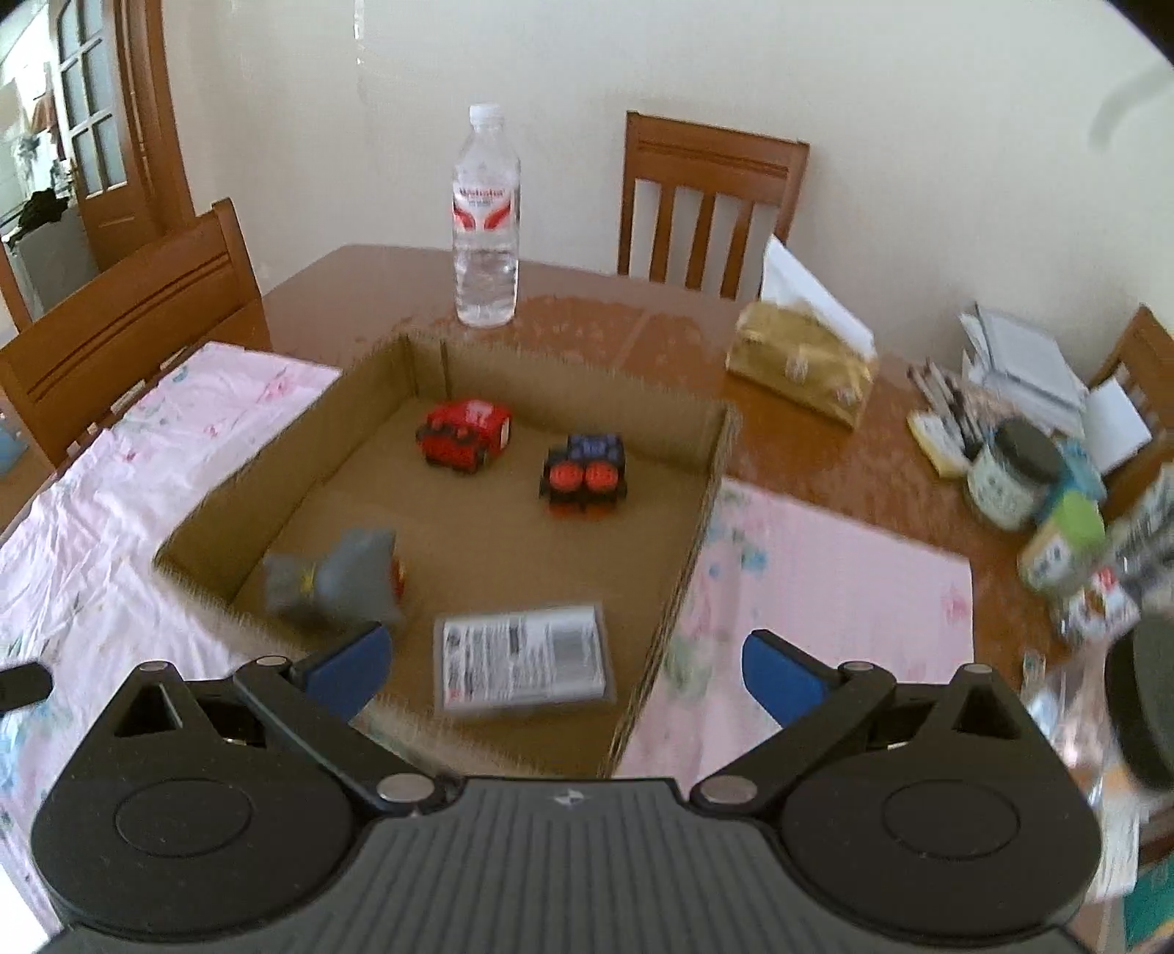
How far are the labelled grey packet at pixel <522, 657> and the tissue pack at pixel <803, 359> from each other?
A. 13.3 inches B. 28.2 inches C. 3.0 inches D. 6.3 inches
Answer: A.
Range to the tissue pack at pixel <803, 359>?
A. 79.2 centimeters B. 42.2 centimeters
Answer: B.
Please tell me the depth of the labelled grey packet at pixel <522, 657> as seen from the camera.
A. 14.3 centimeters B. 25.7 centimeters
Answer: B.
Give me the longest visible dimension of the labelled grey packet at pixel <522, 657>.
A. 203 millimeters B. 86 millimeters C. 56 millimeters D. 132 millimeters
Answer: B.
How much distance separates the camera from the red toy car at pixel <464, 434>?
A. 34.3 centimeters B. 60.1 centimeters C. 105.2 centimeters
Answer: A.
